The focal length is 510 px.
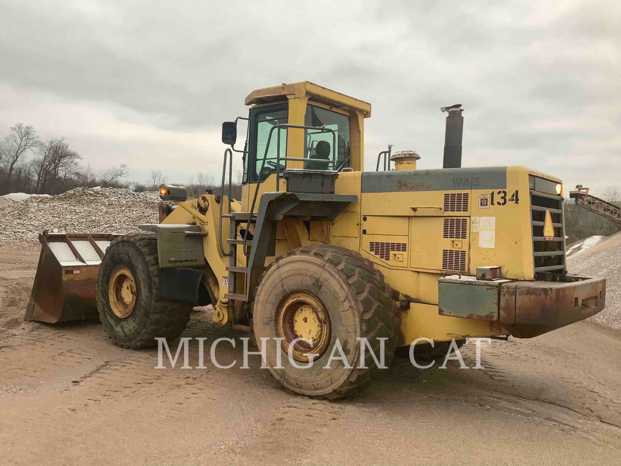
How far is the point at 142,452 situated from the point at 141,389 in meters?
1.43

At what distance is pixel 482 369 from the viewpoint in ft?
19.0

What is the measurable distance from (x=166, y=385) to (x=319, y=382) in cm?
158

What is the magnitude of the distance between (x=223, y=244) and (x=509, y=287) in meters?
3.40

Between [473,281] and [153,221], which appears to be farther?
[153,221]

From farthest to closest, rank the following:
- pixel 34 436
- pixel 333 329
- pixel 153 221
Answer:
1. pixel 153 221
2. pixel 333 329
3. pixel 34 436

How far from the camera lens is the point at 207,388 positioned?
15.9 ft

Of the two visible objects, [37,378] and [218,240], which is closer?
[37,378]

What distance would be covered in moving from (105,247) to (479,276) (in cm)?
642

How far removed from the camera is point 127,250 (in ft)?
21.3

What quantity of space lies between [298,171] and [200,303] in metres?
2.45

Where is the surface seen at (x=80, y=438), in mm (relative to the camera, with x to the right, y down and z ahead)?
(-1642, 1466, 3660)

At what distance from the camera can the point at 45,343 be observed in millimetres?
6586

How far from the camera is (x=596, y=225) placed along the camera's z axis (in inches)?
1414

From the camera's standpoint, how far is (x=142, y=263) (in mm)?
6297

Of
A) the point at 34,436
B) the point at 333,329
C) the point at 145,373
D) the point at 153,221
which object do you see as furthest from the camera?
the point at 153,221

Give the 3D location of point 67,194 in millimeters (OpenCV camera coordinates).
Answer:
(-13186, -2067, 27781)

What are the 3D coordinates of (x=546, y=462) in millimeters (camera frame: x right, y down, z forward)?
(1561, 1521, 3396)

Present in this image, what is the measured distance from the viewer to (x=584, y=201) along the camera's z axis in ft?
92.4

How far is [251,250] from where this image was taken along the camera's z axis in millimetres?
5172

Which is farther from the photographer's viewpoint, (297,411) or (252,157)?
(252,157)

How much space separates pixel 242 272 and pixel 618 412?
3.83 meters

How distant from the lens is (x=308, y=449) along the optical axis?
350 cm
